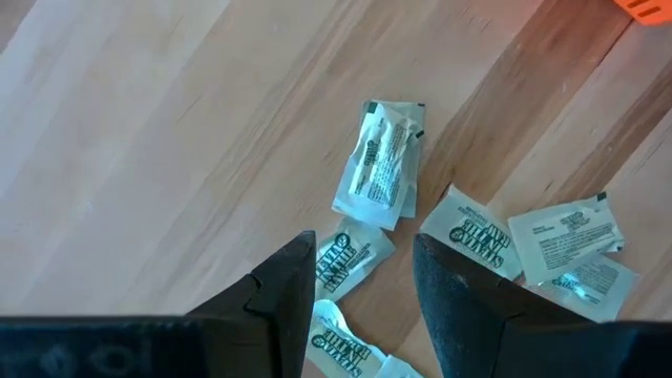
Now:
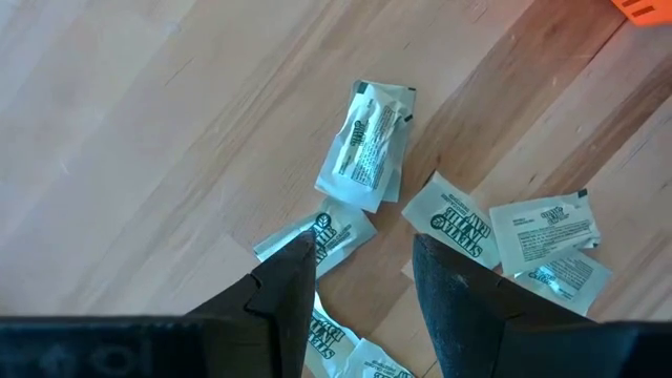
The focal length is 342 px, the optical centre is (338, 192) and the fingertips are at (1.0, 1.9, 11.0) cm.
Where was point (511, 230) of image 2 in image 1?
[532, 239]
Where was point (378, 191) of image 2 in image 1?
[395, 208]
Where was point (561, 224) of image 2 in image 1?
[582, 229]
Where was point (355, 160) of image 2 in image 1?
[371, 179]
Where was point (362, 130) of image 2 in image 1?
[375, 150]
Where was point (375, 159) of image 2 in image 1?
[390, 176]
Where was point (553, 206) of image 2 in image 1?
[573, 211]
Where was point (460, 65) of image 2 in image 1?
[468, 77]
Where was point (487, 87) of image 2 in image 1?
[497, 97]
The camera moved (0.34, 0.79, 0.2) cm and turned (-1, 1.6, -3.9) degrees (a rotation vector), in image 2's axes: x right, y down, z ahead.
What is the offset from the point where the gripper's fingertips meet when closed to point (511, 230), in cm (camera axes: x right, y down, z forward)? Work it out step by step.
In image 1: (532, 239)
Lens distortion: small
With the camera's turn undone = (532, 239) rotated by (1, -1.6, 3.9) degrees = (516, 245)
Parallax in y = 245 - 230 = 15 px
Pixels from centre = 245 - 192 = 53 px
Depth = (focal length * move down - pixels from centre * move ahead) / parallax = (342 * 0.79 - 53 * 0.2) / 15 = (270.18 - 10.6) / 15 = 259.58 / 15 = 17.3 cm
Right of the camera: about 8.9 cm
Down from the camera: about 1.9 cm
From the fingertips = (right, down, depth) - fingertips = (8.9, 1.9, 17.3) - (1.0, 1.9, 11.0) = (7.9, 0.0, 6.3) cm
Between the fingers? no
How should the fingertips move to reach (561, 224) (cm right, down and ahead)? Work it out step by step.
In image 1: (582, 229)
Lens distortion: small
With the camera's turn undone = (582, 229) rotated by (1, -1.6, 3.9) degrees = (565, 238)
Parallax in y = 238 - 224 = 14 px
Pixels from centre = 238 - 192 = 46 px
Depth = (focal length * move down - pixels from centre * move ahead) / parallax = (342 * 0.79 - 46 * 0.2) / 14 = (270.18 - 9.2) / 14 = 260.98 / 14 = 18.6 cm
Right of the camera: about 12.3 cm
Down from the camera: about 1.8 cm
From the fingertips = (right, down, depth) - fingertips = (12.3, 1.8, 18.6) - (1.0, 1.9, 11.0) = (11.3, -0.1, 7.6) cm
Between the fingers? no
